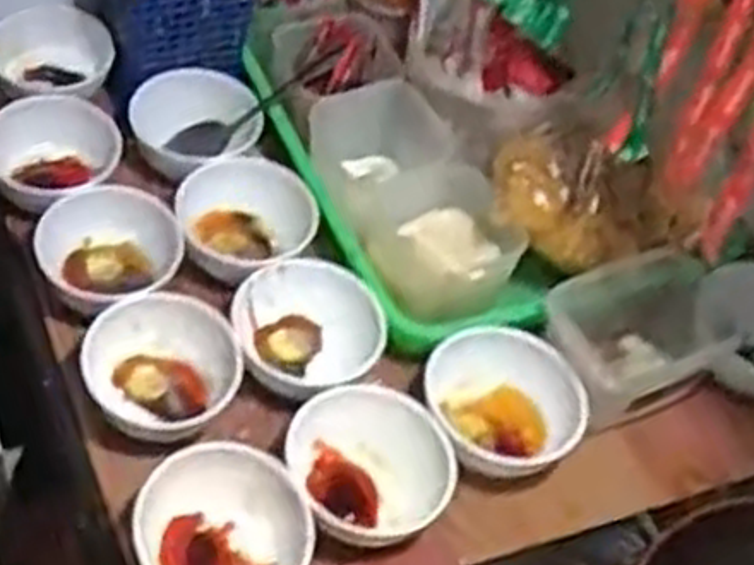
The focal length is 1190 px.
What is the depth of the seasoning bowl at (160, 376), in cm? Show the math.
Edge pixels: (78, 367), (243, 367)
True size ≈ 10.0 cm
Size in the image = 243 - 78 = 165 px
Distance from the camera = focal length × true size / size in the image = 1190 × 10.0 / 165 = 72.1 cm
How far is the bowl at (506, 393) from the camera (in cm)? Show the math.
Edge pixels: (424, 400), (589, 400)
True size ≈ 10.1 cm
Size in the image = 589 - 424 = 165 px
Distance from the camera = focal length × true size / size in the image = 1190 × 10.1 / 165 = 72.8 cm
